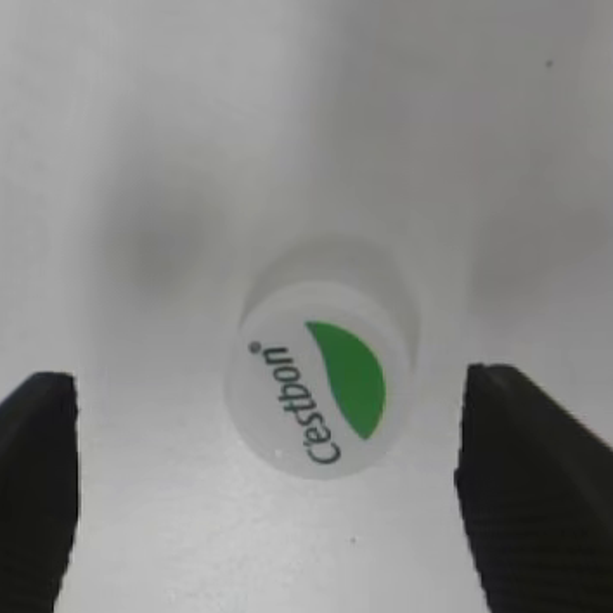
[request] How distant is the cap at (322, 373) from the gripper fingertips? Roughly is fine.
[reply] Around 3 cm.
